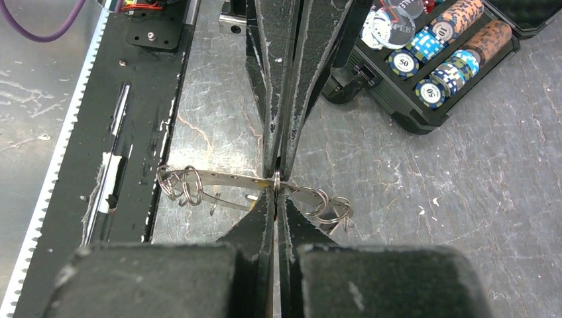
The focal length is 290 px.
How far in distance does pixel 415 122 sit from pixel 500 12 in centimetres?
21.5

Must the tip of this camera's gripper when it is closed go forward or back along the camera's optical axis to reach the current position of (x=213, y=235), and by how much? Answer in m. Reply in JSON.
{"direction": "forward", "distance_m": 0.187}

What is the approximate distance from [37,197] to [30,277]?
87mm

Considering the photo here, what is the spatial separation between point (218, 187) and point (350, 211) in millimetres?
166

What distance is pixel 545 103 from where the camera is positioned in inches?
17.07

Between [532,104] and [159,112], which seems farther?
[532,104]

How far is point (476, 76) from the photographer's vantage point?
1.204 feet

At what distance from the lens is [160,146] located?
0.360 m

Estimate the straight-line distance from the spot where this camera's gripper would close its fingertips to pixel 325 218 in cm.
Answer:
22.2

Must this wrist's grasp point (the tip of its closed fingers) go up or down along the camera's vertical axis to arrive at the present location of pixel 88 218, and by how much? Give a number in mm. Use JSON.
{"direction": "down", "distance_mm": 51}

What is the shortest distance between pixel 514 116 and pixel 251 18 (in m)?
0.457

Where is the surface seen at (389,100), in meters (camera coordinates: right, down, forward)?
(0.142, -0.077, 0.370)

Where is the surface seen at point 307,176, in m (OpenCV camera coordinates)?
(0.036, 0.021, 0.367)

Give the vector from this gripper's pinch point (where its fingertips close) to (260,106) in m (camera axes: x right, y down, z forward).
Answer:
(-0.009, -0.046, 0.006)

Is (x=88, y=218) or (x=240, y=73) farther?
(x=240, y=73)

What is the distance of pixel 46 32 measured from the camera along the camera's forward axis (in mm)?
388

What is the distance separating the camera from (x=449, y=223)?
1.204ft

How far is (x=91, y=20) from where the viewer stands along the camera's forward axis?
1.307ft

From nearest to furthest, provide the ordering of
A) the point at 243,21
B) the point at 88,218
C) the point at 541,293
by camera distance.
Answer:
the point at 243,21
the point at 88,218
the point at 541,293

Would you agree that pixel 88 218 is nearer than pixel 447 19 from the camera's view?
Yes

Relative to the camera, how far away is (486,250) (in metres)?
0.362

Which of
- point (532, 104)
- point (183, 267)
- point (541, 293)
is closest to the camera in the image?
point (183, 267)

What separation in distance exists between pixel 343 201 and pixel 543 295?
27.4 centimetres

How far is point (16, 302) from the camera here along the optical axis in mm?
298

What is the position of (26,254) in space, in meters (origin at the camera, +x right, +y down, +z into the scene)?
(-0.277, 0.104, 0.311)

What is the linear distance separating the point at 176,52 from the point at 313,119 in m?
0.212

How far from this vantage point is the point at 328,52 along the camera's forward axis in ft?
0.386
